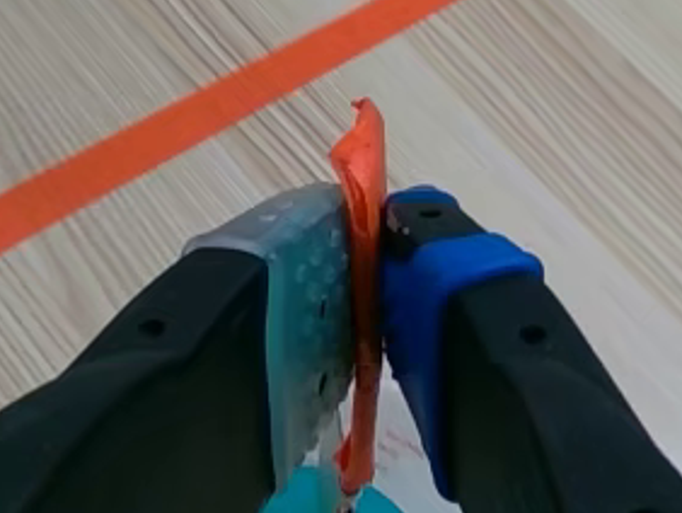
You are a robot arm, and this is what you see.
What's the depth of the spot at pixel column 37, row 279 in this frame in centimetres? approx. 32.6 cm
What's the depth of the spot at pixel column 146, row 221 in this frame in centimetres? approx. 34.0 cm
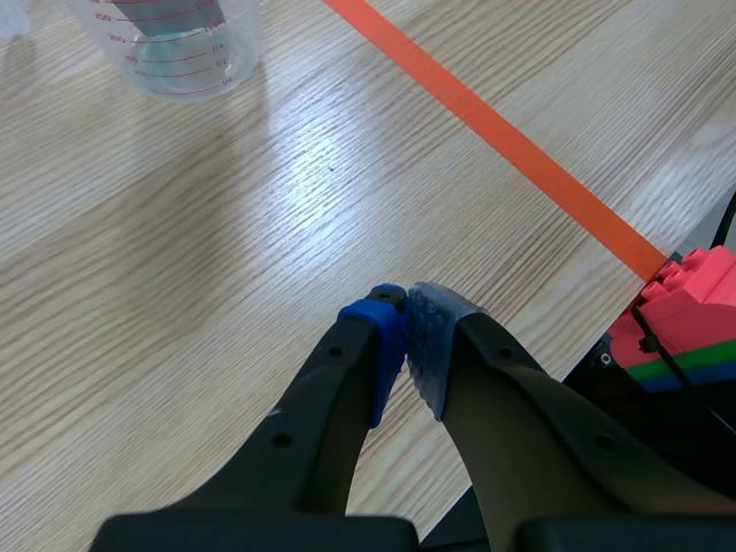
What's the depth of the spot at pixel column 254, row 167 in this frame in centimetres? approx. 22.1 cm
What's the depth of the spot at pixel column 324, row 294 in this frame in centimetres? approx. 20.1 cm
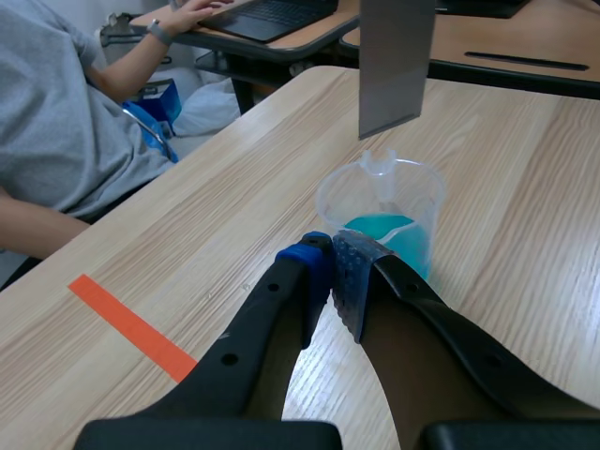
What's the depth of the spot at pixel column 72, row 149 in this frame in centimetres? approx. 63.8 cm
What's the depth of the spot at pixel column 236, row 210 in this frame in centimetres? approx. 41.7 cm
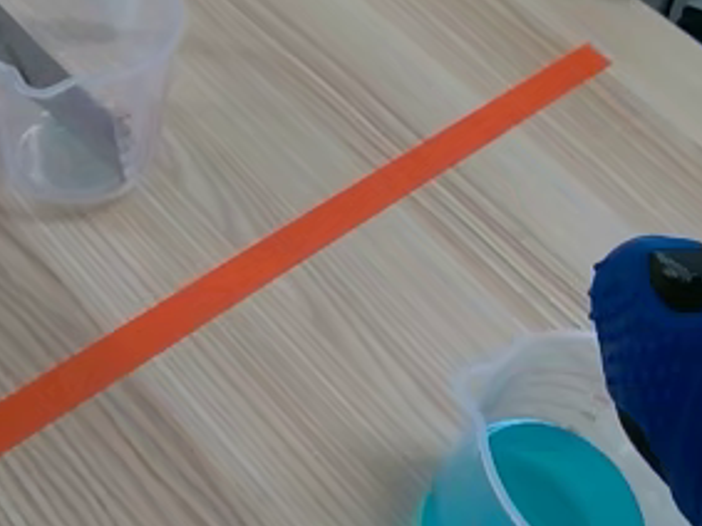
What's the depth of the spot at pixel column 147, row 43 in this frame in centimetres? approx. 44.8 cm
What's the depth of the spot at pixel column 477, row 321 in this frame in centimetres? approx. 44.6 cm
